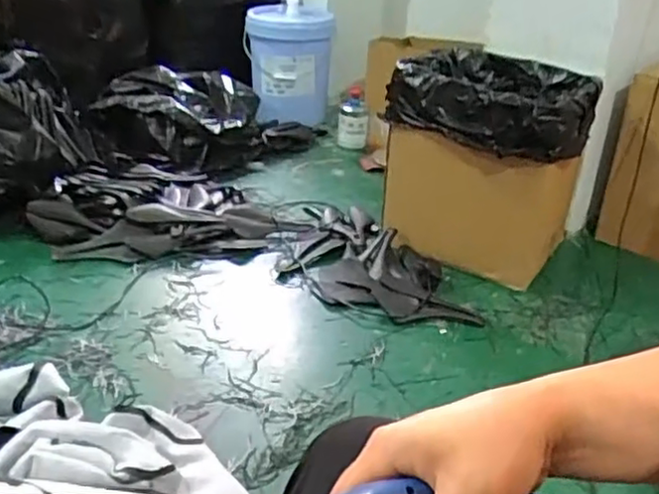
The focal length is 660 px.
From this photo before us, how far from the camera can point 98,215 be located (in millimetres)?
1499

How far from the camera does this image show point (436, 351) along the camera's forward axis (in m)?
1.240

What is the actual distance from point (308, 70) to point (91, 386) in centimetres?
142.1

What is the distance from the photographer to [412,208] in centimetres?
153.5

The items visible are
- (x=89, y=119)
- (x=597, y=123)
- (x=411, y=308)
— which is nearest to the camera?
(x=411, y=308)

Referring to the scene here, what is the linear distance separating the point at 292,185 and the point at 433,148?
20.80 inches

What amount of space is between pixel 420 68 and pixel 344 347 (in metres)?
0.620

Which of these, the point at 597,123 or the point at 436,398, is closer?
the point at 436,398

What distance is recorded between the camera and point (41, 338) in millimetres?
1219

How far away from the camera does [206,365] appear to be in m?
1.184

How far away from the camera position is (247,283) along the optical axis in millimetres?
1434

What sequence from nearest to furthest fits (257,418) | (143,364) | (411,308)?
(257,418) → (143,364) → (411,308)

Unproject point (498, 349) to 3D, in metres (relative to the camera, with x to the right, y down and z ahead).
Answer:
(0.320, 0.194, 1.252)

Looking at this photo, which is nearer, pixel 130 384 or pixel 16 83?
pixel 130 384

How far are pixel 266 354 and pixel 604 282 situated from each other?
2.593 feet

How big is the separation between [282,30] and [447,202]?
91.6 cm

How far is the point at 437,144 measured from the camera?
1443 mm

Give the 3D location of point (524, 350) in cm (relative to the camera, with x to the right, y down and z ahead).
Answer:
(37.2, 19.8, 126.6)

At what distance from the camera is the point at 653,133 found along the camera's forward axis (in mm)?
1477

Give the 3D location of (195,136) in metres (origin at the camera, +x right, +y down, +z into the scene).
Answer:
(-0.378, -0.311, 1.865)

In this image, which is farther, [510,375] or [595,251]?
[595,251]

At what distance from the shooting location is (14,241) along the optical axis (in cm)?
144.7

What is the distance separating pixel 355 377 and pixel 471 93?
1.980ft
